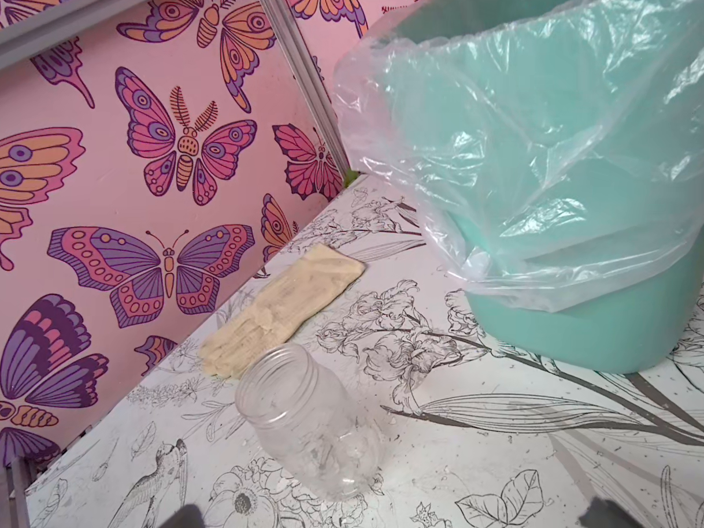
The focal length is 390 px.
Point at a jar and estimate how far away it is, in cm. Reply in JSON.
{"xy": [321, 435], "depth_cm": 28.7}
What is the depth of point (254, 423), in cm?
26.9
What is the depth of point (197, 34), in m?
0.617
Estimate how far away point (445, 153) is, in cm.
20.9
